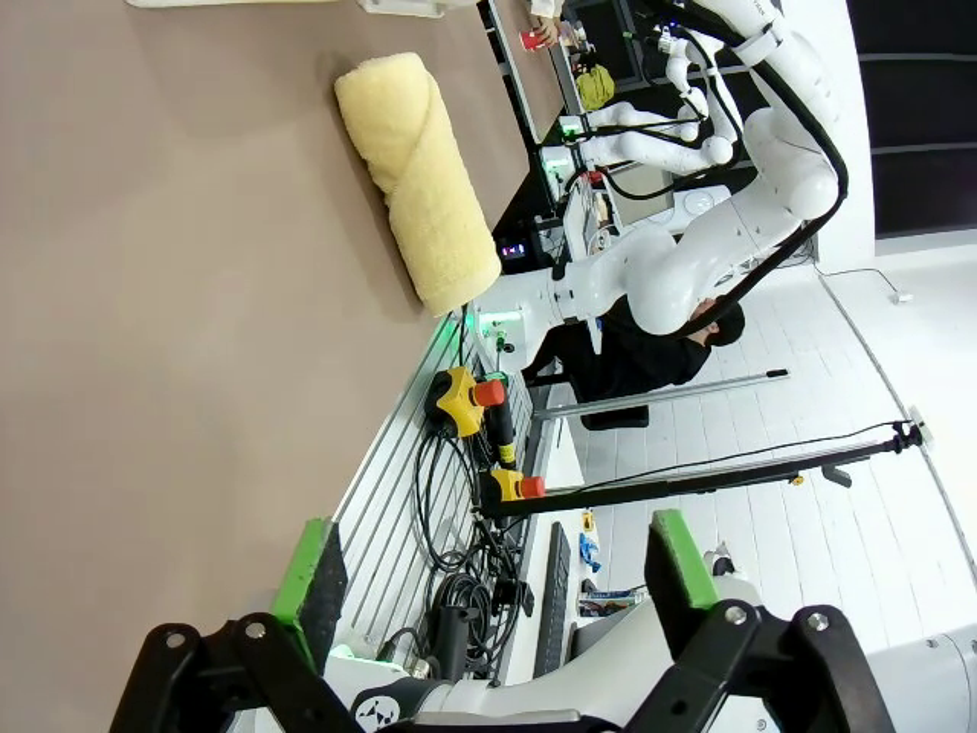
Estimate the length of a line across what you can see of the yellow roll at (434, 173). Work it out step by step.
True span: about 7.0 cm
Edges: (384, 196), (462, 162)
Span in pixels = sqrt((462 - 384)^2 + (196 - 162)^2) = 85 px
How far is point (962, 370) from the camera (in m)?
2.316
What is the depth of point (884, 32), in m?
2.820
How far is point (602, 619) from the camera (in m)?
1.264
